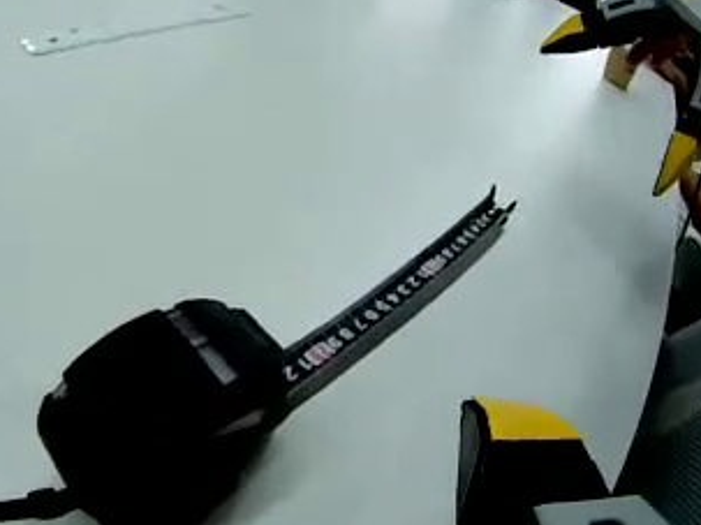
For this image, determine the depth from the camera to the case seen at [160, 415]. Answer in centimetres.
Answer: 12.0 cm.
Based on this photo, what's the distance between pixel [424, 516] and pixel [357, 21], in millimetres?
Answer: 648 mm.
